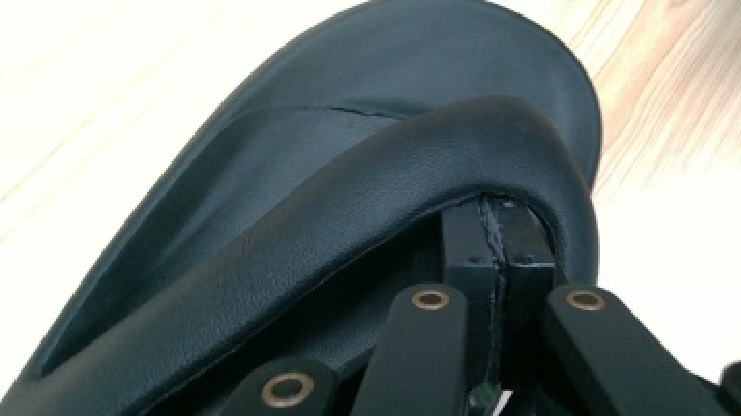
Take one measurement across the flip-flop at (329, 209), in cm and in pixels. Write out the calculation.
Actual size: about 19.3 cm
Edge pixels: (44, 341), (591, 89)
Size in pixels = sqrt((591 - 44)^2 + (341 - 89)^2) = 602 px
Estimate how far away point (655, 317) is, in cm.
16.6
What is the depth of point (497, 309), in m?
0.083
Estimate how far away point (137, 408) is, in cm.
8.4
